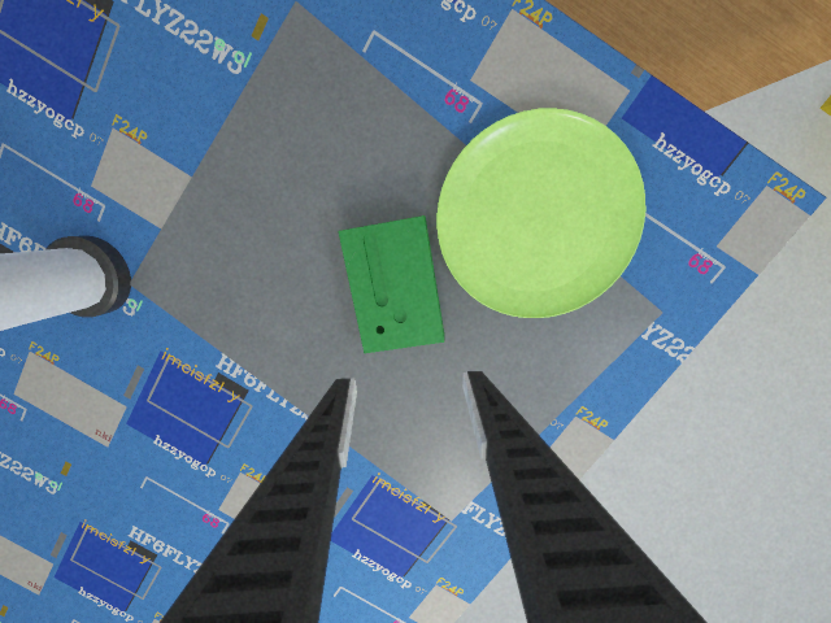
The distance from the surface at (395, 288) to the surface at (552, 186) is 18.5 cm.
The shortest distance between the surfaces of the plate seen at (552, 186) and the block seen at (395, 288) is 1.0 cm.
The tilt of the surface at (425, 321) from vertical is 90°.
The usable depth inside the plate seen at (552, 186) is 1.1 cm.
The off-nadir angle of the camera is 14°.
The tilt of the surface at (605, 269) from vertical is 69°.
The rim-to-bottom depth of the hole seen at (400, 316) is 0.4 cm.
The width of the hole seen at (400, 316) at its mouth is 1.4 cm.
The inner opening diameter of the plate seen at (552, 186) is 19.7 cm.
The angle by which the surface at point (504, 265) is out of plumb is 90°.
